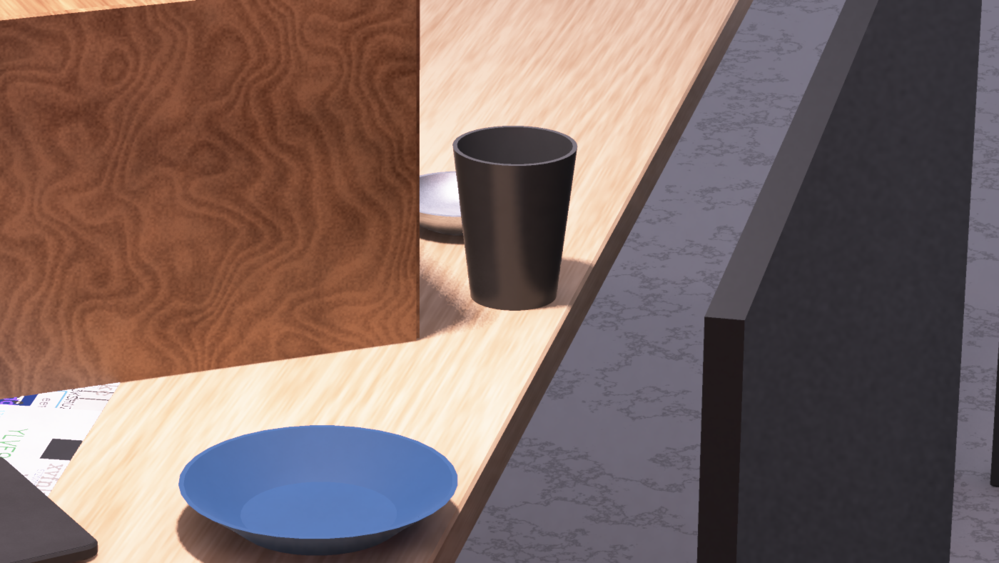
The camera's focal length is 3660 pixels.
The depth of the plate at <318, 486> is 6.9 feet.
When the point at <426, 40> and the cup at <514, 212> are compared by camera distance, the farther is the point at <426, 40>.
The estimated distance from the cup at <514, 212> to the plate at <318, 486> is 1.0 feet.
